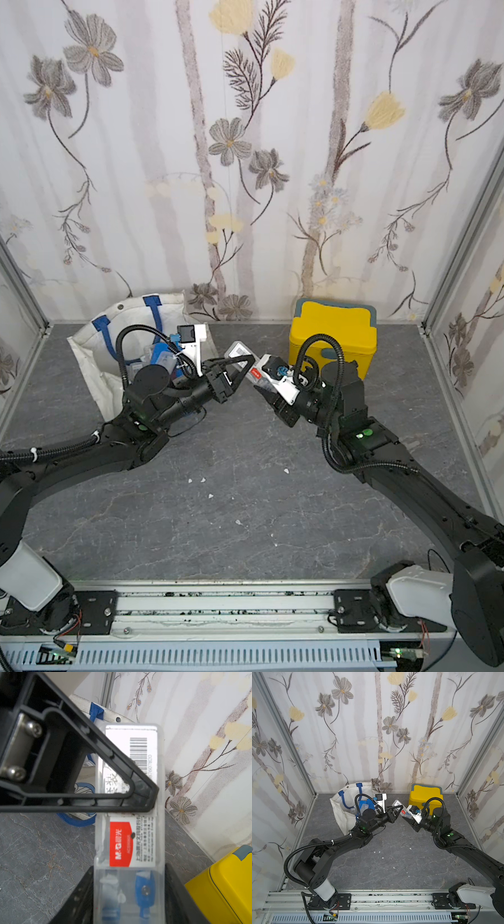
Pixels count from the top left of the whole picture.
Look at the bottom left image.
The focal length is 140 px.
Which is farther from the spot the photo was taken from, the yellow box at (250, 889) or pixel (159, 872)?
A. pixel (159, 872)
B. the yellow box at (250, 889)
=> B
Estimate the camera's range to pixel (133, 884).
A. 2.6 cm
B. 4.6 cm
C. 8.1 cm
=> C
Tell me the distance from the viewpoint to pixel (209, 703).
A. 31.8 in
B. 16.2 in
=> B
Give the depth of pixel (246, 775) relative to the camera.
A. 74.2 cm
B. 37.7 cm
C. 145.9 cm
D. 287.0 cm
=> B
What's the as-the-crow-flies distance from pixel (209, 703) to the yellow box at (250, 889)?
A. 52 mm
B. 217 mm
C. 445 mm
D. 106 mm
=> C
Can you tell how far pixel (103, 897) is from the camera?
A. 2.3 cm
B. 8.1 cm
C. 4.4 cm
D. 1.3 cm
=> B
